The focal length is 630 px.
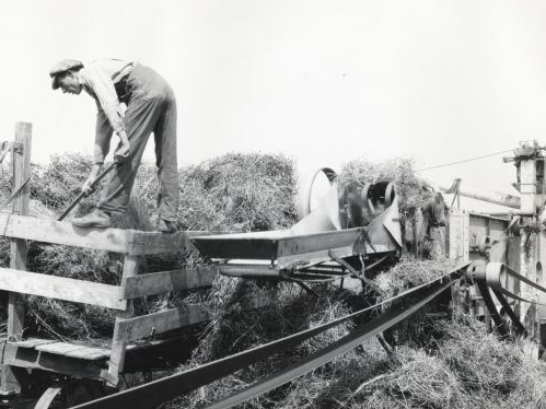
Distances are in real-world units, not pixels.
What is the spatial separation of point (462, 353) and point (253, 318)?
1.88 metres

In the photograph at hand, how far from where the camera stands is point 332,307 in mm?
5575

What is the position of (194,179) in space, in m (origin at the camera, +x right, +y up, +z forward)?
(-0.87, 0.27, 6.90)

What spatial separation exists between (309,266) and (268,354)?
165 centimetres

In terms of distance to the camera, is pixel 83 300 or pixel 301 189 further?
pixel 301 189

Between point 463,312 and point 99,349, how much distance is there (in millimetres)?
3391

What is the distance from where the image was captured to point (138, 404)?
251 centimetres

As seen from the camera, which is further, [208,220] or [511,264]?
[511,264]

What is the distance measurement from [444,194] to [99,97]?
15.0 ft

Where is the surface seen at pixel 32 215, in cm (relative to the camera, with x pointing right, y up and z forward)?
(-207, -10, 535)

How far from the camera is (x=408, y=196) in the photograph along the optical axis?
20.8ft

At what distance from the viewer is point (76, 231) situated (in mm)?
4660

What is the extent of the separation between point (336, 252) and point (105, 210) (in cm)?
186

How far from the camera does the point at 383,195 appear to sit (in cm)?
629

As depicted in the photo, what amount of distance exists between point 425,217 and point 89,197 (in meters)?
3.32

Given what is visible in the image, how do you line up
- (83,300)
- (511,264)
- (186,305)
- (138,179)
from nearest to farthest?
(83,300) < (186,305) < (138,179) < (511,264)

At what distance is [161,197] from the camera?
5.37 m

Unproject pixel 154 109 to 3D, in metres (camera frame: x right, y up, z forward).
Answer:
(-0.97, 0.77, 5.09)

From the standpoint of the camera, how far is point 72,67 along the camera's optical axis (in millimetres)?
4925

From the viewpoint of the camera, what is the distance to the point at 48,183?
235 inches

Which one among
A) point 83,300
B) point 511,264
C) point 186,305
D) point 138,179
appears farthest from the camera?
point 511,264

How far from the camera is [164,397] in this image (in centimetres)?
263
